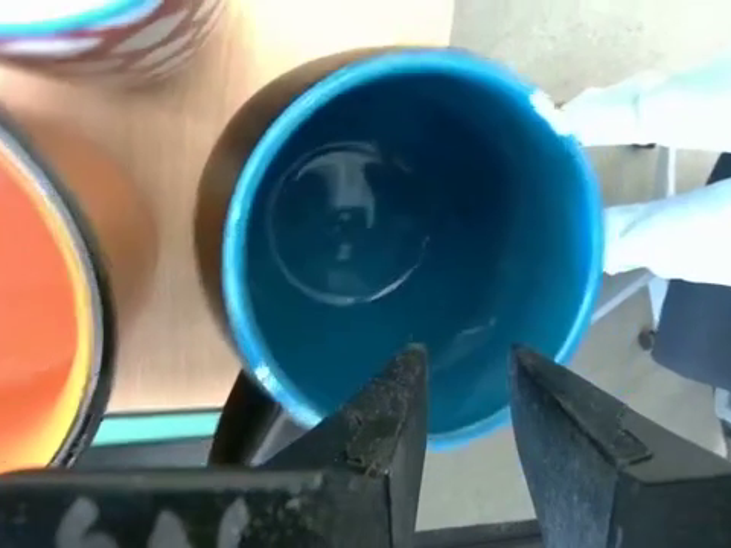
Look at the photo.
Based on the hand-eye camera, up or down to aim at the dark blue mug at <334, 192>?

up

Which way should I jog the tool to line it up with the dark blue mug at <334, 192>, left or right?

left

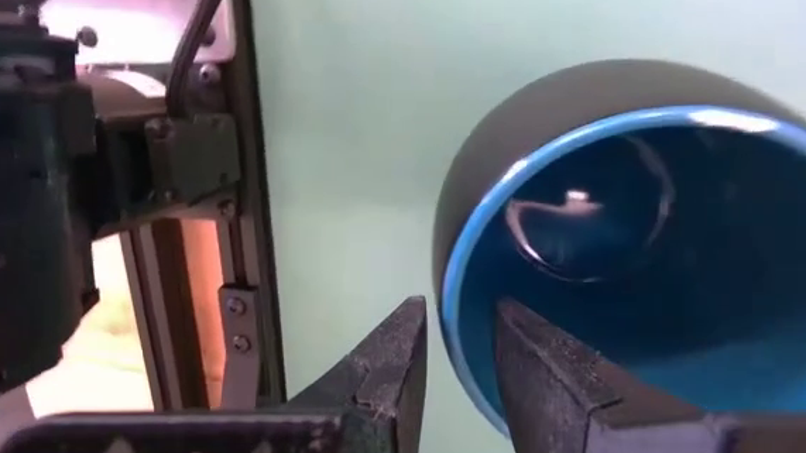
Which way should I jog the tool to line it up with the dark blue mug, left or right?

right

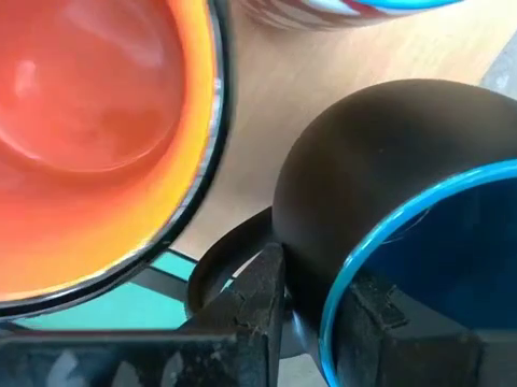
Which way should I jog the tool to line it up with the black mug, left or right?

right

